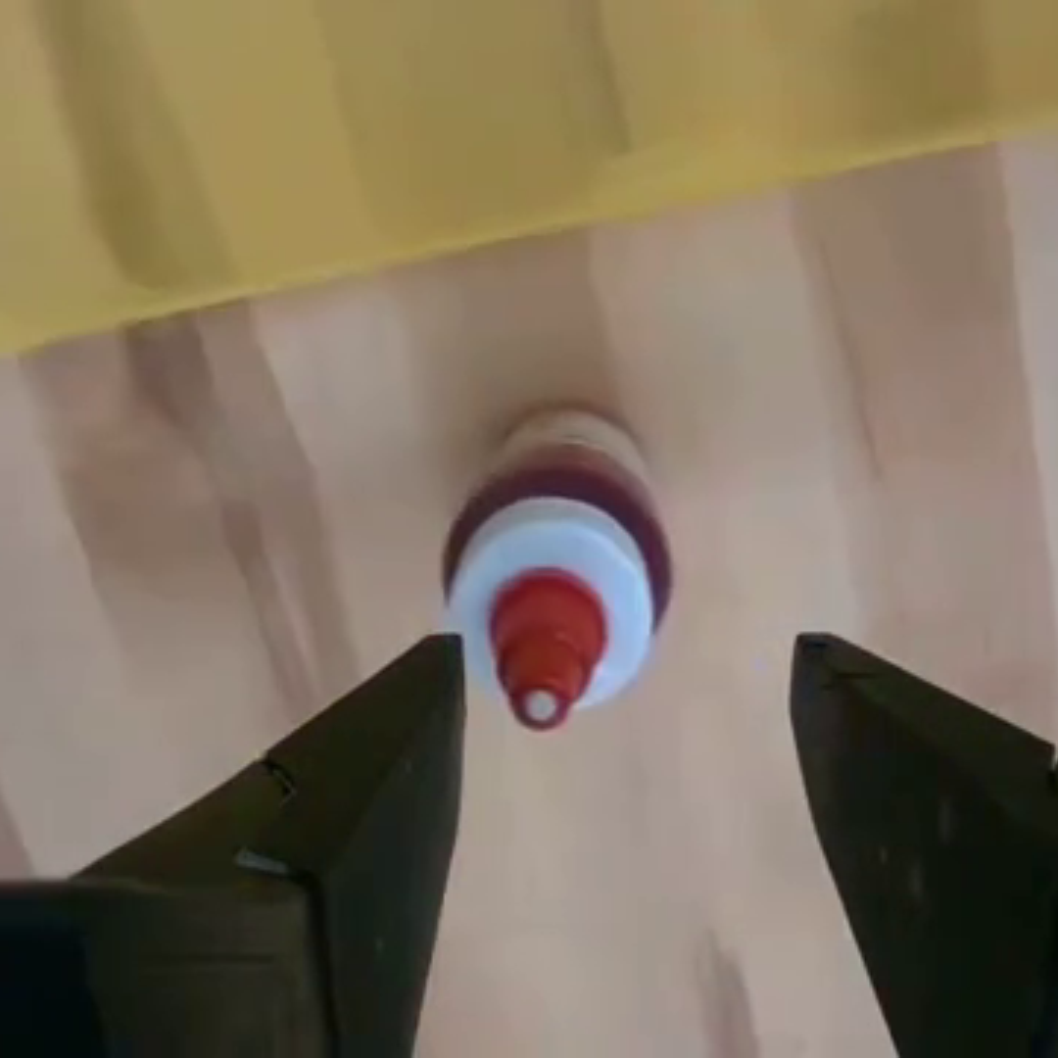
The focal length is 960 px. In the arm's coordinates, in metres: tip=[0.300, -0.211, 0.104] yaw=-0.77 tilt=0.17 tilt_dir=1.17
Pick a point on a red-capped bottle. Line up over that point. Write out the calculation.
Red-capped bottle: at (559, 574)
Going straight down, the gripper lands at: (642, 644)
Error right in the image ~ -0.010 m
Error up in the image ~ 0.009 m
Image right, in the arm's axes = (cos(yaw), sin(yaw)) = (cos(-0.77), sin(-0.77)) = (0.718, -0.696)
Image up, in the arm's axes = (-sin(yaw), cos(yaw)) = (0.696, 0.718)
Move = error right * image right + error up * image up = -0.010 * (0.718, -0.696) + 0.009 * (0.696, 0.718) = (-0.001, 0.013) m
Target = tip + move = (0.300, -0.211) + (-0.001, 0.013) = (0.299, -0.198) m
Length of the move = sqrt((-0.001)**2 + 0.013**2) = 0.013 m
Lined up already (within 0.02 m)? 0.013 < 0.02, so yes
